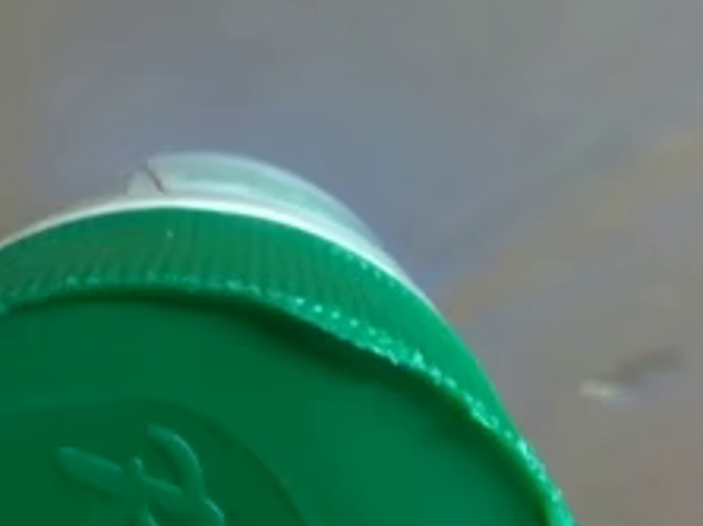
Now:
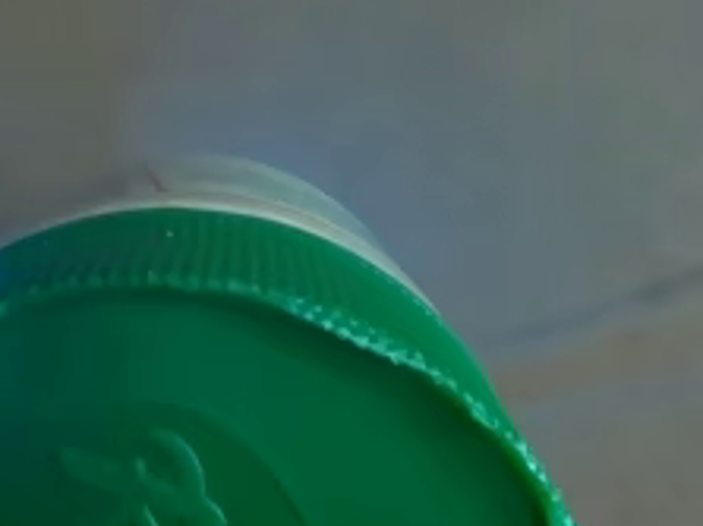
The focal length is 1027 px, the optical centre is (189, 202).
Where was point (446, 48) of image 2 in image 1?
[211, 122]
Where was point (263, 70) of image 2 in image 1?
[92, 183]
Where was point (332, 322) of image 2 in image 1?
on the gripper
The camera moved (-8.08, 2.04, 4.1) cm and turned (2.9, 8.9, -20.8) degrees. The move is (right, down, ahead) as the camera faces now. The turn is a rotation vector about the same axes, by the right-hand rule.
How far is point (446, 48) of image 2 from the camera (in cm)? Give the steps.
Match in image 1: (211, 122)
Lens distortion: small
Without the rotation = (211, 122) rotated by (-2.9, -8.9, 20.8) degrees = (72, 157)
Parallax in x = 72 - 446 = -374 px
Pixels from centre = 72 - 189 = -117 px
Depth = (focal length * move right - pixels from centre * move ahead) / parallax = (1027 * (-8.08) - (-117) * 4.1) / (-374) = (-8298.16 - (-479.7)) / (-374) = -7818.46 / (-374) = 20.9 cm
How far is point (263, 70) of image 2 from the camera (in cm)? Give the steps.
Match in image 1: (92, 183)
Lens distortion: small
Without the rotation = (92, 183) rotated by (-2.9, -8.9, 20.8) degrees = (-65, 171)
Parallax in x = -65 - 263 = -328 px
Pixels from centre = -65 - 189 = -254 px
Depth = (focal length * move right - pixels from centre * move ahead) / parallax = (1027 * (-8.08) - (-254) * 4.1) / (-328) = (-8298.16 - (-1041.4)) / (-328) = -7256.76 / (-328) = 22.1 cm
